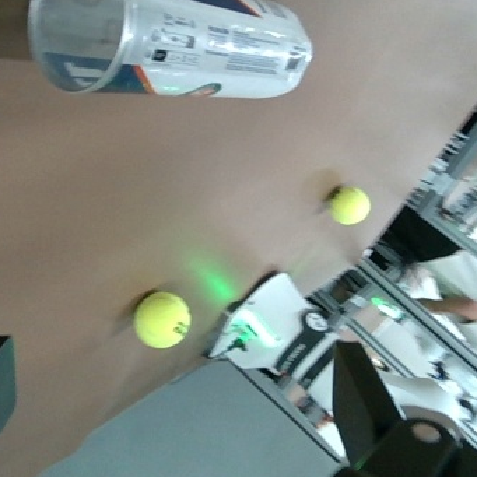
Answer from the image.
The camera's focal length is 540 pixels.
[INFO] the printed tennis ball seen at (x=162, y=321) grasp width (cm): 7
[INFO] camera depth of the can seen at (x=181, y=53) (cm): 30
